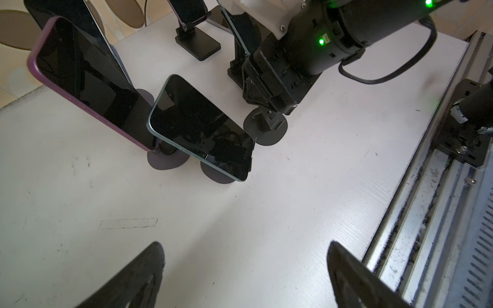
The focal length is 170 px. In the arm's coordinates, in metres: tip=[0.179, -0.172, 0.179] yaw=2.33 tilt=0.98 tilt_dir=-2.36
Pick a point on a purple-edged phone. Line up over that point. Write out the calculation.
Purple-edged phone: at (65, 62)
Spot straight below the gripper: (248, 255)
Gap right in the image ≈ -0.162 m
Gap up in the image ≈ 0.143 m
Image right, in the arm's axes = (cos(yaw), sin(yaw)) = (cos(2.33), sin(2.33)) = (-0.688, 0.725)
Image up, in the arm's axes = (-sin(yaw), cos(yaw)) = (-0.725, -0.688)
Move = gap right * image right + gap up * image up = -0.162 * (-0.688, 0.725) + 0.143 * (-0.725, -0.688) = (0.008, -0.216) m
Target = tip + move = (0.179, -0.172) + (0.008, -0.216) = (0.187, -0.388) m
Length of the move = sqrt(0.008^2 + (-0.216)^2) = 0.216 m
Already lined up (within 0.02 m)? 0.216 >= 0.02, so no
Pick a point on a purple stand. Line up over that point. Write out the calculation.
Purple stand: at (163, 159)
Spot straight below the gripper: (248, 255)
Gap right in the image ≈ -0.152 m
Gap up in the image ≈ 0.143 m
Image right, in the arm's axes = (cos(yaw), sin(yaw)) = (cos(2.33), sin(2.33)) = (-0.688, 0.725)
Image up, in the arm's axes = (-sin(yaw), cos(yaw)) = (-0.725, -0.688)
Move = gap right * image right + gap up * image up = -0.152 * (-0.688, 0.725) + 0.143 * (-0.725, -0.688) = (0.001, -0.209) m
Target = tip + move = (0.179, -0.172) + (0.001, -0.209) = (0.180, -0.381) m
Length of the move = sqrt(0.001^2 + (-0.209)^2) = 0.209 m
Already lined up (within 0.02 m)? 0.209 >= 0.02, so no
